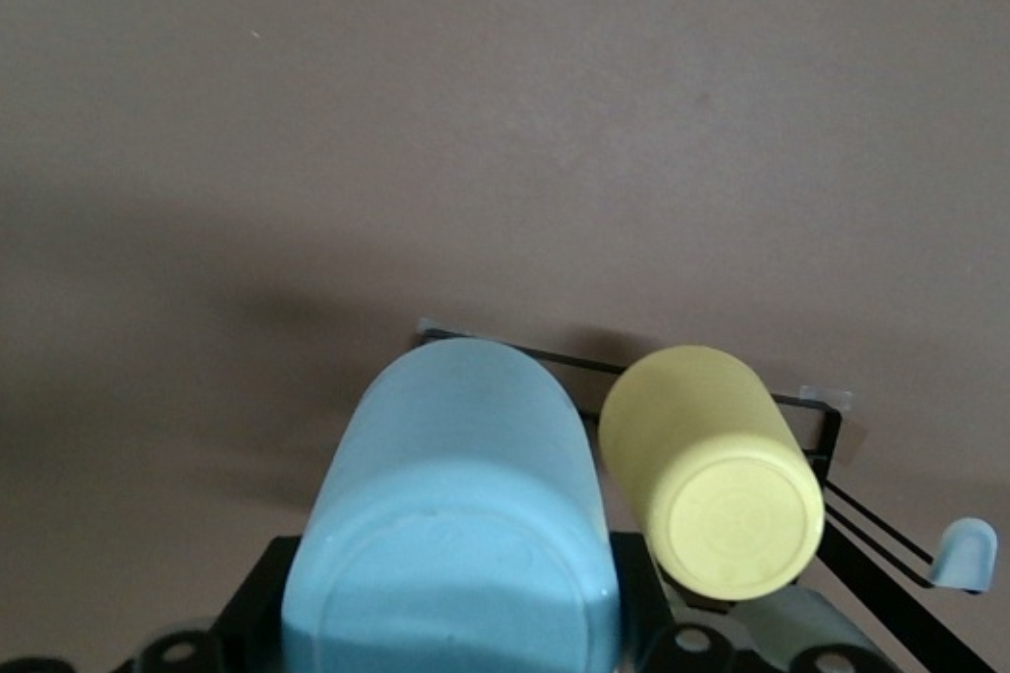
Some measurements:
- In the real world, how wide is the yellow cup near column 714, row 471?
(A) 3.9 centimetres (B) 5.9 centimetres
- (B) 5.9 centimetres
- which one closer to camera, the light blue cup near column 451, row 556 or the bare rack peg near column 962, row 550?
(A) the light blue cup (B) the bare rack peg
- (A) the light blue cup
